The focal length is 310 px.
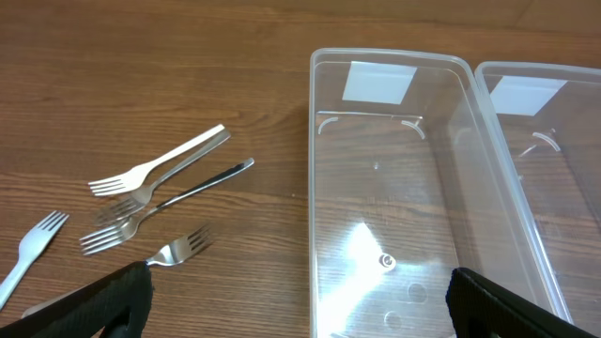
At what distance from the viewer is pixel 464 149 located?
1.168 feet

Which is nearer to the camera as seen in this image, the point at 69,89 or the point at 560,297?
the point at 560,297

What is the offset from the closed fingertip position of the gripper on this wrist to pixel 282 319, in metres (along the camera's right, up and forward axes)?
(-0.018, -0.111, 0.200)

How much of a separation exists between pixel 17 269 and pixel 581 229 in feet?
2.036

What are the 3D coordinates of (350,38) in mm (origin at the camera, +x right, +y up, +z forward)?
(83, 222, 514)

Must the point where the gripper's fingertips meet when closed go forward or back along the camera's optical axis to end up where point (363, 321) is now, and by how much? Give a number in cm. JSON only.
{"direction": "forward", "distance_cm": 20.3}

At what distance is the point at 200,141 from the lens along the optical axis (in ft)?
1.281

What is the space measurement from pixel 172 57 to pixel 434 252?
1.493 ft

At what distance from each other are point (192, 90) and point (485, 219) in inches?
15.91

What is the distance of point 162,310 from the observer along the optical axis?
0.293 m

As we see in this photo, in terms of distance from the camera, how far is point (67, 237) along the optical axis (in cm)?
32.1

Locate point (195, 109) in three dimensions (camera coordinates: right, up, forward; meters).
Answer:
(-0.145, 0.083, 0.418)

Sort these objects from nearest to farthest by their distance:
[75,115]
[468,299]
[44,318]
[44,318] < [468,299] < [75,115]

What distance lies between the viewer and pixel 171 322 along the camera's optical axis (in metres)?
0.288

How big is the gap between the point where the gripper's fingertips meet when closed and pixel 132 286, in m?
0.047

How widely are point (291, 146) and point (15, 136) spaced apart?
0.348 meters

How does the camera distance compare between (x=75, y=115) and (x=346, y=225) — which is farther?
(x=75, y=115)

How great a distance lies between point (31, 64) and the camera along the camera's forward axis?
44.5 centimetres

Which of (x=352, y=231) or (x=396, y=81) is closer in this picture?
(x=352, y=231)

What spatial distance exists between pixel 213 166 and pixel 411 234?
0.247 metres

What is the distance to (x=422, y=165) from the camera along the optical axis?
1.292 ft

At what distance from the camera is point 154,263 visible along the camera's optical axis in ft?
1.021

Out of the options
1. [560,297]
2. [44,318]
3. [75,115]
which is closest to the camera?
[44,318]

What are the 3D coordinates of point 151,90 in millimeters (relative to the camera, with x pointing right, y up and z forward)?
(-213, 113, 432)

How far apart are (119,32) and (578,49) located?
2.587 ft

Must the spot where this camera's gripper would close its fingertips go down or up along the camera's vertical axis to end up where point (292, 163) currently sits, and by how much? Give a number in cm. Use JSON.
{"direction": "up", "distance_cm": 4.2}

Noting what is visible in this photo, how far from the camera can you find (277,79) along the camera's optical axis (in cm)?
45.7
